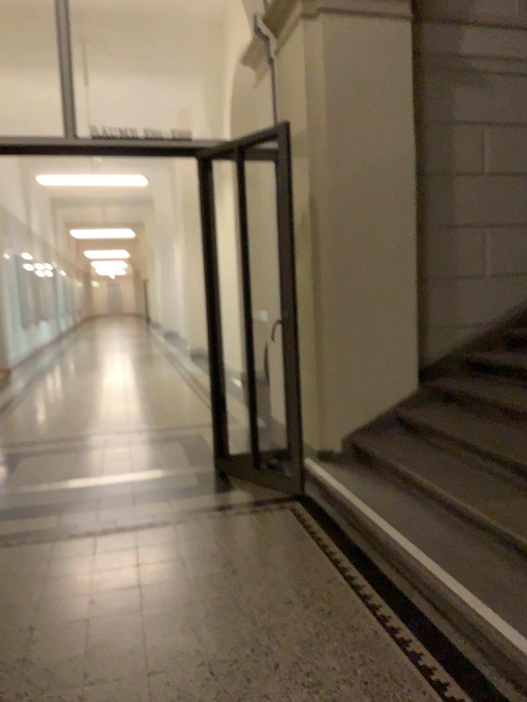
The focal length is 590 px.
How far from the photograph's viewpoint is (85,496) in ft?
11.7

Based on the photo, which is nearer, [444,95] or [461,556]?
[461,556]

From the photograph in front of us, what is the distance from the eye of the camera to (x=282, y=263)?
3.79 m

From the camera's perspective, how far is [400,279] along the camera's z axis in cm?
365

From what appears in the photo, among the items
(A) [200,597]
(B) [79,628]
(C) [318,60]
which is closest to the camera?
(B) [79,628]

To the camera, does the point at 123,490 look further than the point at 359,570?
Yes

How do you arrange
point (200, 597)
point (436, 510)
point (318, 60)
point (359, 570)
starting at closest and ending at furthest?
1. point (200, 597)
2. point (359, 570)
3. point (436, 510)
4. point (318, 60)

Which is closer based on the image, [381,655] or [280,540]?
[381,655]

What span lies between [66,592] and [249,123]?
143 inches

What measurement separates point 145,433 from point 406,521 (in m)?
2.82

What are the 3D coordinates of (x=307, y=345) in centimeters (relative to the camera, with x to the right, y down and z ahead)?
(28, -2, 384)

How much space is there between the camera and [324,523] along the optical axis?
302 cm

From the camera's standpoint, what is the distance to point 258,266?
4.76 m

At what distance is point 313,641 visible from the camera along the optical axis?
202 centimetres

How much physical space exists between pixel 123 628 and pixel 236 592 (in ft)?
1.49

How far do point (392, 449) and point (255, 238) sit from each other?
2.21m

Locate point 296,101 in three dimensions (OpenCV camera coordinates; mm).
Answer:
(193, -1505, 3602)

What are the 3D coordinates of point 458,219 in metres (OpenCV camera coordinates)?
(1.33, -0.89, 4.07)

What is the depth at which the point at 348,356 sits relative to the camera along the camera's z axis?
11.9 ft

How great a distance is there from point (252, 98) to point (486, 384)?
2.71 metres

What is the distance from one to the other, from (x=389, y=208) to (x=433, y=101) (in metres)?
0.96

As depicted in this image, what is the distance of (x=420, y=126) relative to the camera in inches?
156

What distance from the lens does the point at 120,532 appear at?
119 inches
